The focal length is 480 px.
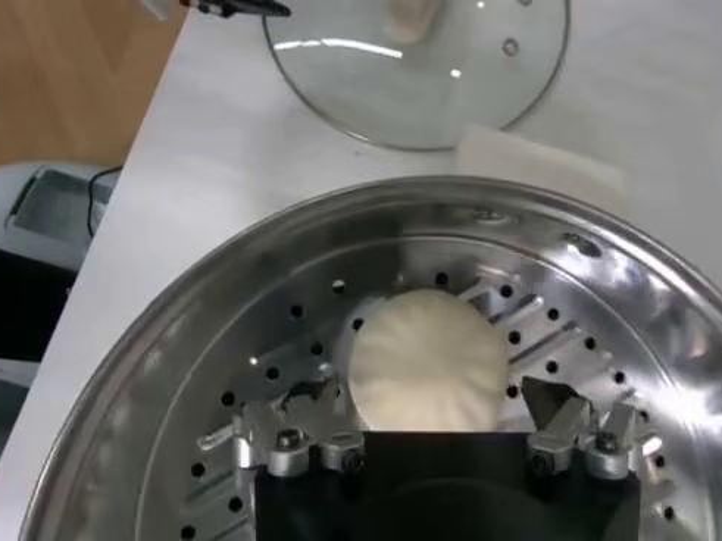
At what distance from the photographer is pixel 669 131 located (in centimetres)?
41.7

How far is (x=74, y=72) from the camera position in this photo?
1307 millimetres

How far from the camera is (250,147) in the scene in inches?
16.97

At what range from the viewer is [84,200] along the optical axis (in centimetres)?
104.2

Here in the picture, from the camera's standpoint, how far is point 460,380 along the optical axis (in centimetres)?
20.3

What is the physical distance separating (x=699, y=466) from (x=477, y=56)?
36.8cm

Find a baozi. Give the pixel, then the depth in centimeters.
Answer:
[425, 360], 20.5 centimeters

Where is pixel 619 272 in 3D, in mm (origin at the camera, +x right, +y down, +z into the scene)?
(116, 1, 206)

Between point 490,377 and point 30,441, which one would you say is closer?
point 490,377

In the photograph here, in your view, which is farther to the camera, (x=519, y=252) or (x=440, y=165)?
(x=440, y=165)

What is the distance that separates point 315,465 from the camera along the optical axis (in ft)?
0.487

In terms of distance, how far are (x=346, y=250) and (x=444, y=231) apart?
51 mm

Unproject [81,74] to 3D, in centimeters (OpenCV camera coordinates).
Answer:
(-71.2, -50.3, 130.5)

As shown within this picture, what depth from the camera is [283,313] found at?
253 mm

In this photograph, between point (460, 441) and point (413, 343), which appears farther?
point (413, 343)

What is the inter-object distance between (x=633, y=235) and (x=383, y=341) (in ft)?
0.371

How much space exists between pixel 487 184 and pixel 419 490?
117mm

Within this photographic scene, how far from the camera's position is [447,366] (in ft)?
0.669
